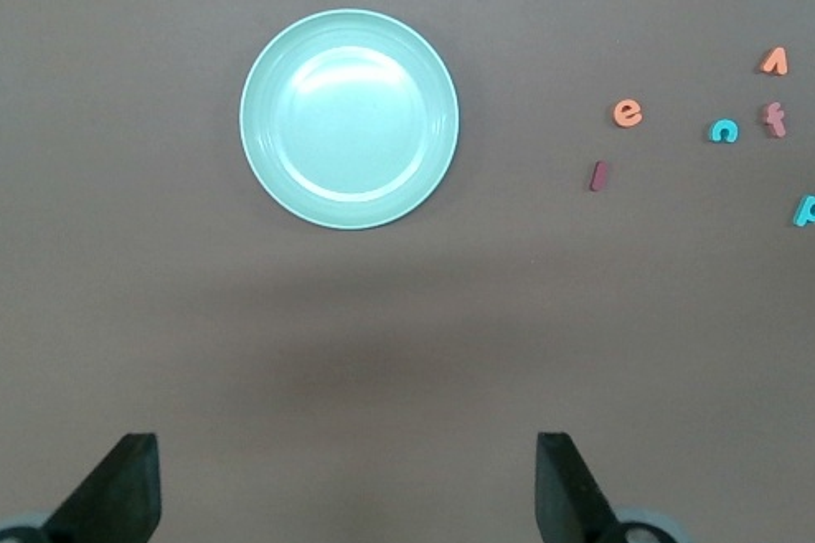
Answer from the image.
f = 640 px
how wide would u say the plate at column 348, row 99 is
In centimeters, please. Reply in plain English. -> 19.7 centimetres
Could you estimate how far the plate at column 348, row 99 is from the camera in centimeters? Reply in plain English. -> Roughly 59.4 centimetres from the viewpoint.
